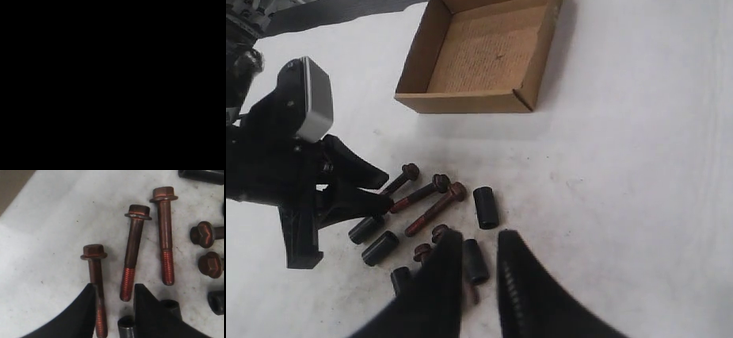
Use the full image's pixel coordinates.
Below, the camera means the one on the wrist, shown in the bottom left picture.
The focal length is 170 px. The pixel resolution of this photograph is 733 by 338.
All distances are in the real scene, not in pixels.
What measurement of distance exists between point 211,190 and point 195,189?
0.042ft

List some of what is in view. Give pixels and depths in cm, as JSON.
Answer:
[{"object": "outermost bolt", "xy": [95, 271], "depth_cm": 13.3}]

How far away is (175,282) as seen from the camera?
0.474 feet

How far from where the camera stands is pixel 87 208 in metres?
0.139

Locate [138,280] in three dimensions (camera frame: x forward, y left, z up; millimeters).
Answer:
(144, -22, -28)

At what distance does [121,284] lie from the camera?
0.140 m

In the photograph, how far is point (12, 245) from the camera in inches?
5.52

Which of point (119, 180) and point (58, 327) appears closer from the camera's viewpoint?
point (58, 327)

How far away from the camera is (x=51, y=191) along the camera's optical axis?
0.451 feet

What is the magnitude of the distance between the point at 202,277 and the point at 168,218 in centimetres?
5.8

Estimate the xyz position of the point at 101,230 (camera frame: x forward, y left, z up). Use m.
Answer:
(0.140, 0.008, 0.013)

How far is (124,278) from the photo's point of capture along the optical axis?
13.7 cm

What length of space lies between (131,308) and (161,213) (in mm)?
81

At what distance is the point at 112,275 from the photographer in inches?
5.64

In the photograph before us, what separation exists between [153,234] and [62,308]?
9.7 centimetres

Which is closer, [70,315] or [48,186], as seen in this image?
[70,315]

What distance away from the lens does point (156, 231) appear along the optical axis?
0.461 feet
